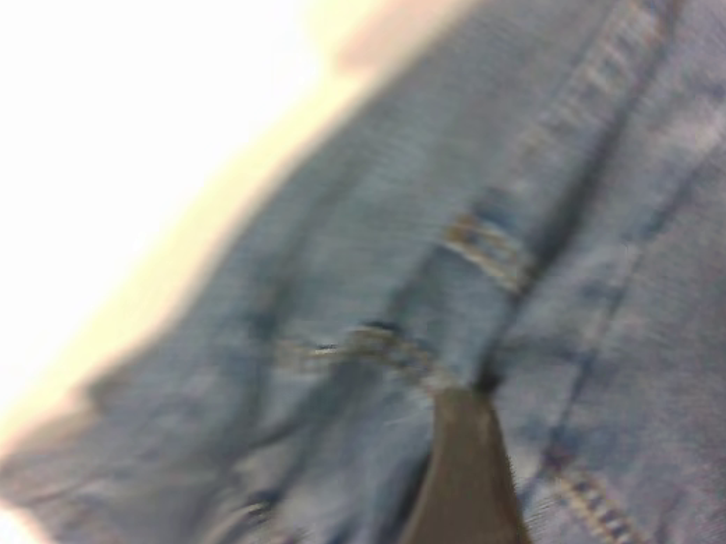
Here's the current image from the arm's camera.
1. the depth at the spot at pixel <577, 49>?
~10 inches
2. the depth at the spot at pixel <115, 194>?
~10 inches
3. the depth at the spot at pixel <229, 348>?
~11 inches
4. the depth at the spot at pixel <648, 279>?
~11 inches
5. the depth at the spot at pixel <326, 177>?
~10 inches
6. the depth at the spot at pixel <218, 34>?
~10 inches
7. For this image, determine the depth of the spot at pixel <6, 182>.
~10 inches
